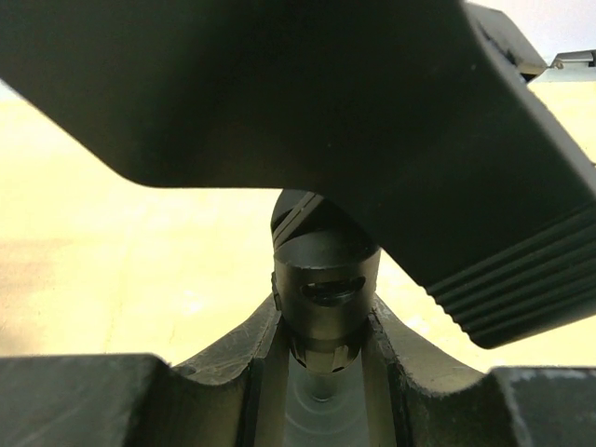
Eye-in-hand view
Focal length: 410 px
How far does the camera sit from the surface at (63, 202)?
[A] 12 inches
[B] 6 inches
A
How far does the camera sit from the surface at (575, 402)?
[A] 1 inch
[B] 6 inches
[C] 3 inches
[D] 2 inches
A
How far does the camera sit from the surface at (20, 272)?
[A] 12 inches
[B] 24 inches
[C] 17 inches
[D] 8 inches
A
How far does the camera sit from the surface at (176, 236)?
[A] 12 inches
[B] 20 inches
A
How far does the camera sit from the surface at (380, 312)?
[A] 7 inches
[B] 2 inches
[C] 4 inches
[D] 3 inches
C
